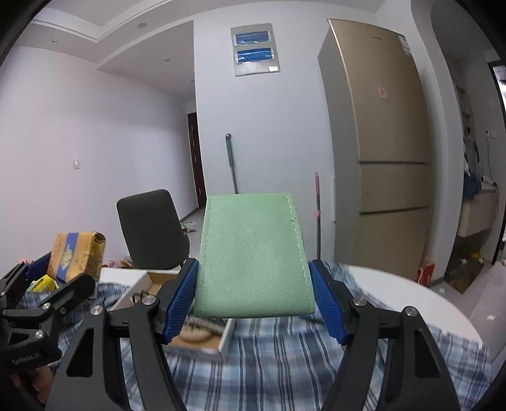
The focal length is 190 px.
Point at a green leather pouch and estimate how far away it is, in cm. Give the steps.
Location: (253, 256)
Edge pixels: (199, 257), (305, 254)
Span in the image = √((305 − 199)² + (257 − 254)²) = 106 px
Actual span ≈ 6.9 cm
Distance = focal length × actual span ÷ span in the image = 190 × 6.9 ÷ 106 = 12.4 cm
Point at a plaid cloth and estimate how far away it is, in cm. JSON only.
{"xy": [284, 353], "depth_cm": 23.8}
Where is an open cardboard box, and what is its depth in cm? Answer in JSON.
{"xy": [138, 289], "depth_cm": 37.1}
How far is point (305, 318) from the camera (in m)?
0.298
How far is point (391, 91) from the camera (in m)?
0.652
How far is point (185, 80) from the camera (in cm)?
259.0
